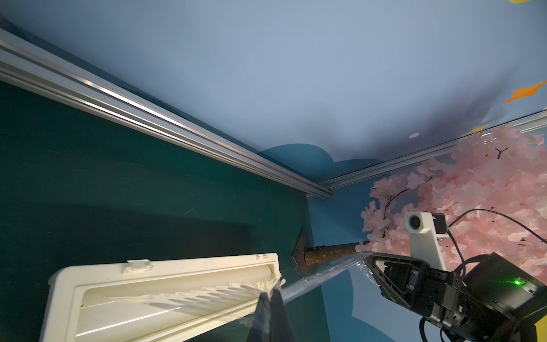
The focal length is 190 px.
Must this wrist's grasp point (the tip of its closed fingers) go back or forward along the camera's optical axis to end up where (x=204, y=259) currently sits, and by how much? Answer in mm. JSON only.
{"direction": "forward", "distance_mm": 185}

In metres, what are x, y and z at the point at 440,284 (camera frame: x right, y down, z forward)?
(0.216, 0.123, 0.242)

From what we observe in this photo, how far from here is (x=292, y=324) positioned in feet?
1.719

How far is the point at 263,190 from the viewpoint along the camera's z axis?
560 mm

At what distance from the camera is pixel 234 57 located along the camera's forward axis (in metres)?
0.254

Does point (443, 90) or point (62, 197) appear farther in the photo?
point (443, 90)

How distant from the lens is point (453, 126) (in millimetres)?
491

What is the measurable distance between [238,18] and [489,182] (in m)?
0.513

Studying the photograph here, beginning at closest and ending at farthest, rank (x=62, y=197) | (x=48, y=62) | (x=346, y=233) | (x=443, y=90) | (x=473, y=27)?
(x=48, y=62)
(x=62, y=197)
(x=473, y=27)
(x=443, y=90)
(x=346, y=233)

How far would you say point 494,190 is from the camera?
0.352 m

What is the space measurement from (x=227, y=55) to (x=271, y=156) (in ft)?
0.964

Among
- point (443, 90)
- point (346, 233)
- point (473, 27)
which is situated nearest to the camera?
point (473, 27)

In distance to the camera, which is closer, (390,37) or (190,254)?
(390,37)

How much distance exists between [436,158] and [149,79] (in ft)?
2.465

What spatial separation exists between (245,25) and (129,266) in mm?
283

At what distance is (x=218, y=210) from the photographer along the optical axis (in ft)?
1.346

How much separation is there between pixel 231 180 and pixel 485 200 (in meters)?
0.505

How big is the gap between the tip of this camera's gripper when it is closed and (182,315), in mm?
229

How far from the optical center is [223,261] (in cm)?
30.6

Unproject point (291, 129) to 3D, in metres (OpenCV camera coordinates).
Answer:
(0.045, -0.106, 0.423)

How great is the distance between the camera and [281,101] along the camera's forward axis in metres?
0.341

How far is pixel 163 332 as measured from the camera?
0.227 meters

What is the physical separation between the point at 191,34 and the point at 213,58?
1.37 inches

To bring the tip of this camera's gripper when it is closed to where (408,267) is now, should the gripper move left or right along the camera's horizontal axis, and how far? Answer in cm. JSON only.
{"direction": "right", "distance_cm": 19.5}

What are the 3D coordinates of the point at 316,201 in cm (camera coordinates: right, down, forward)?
(19.4, 8.5, 81.5)

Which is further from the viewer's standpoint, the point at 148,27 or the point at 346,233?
the point at 346,233

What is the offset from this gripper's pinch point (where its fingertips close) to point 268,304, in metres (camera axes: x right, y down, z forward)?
(-0.001, -0.001, -0.014)
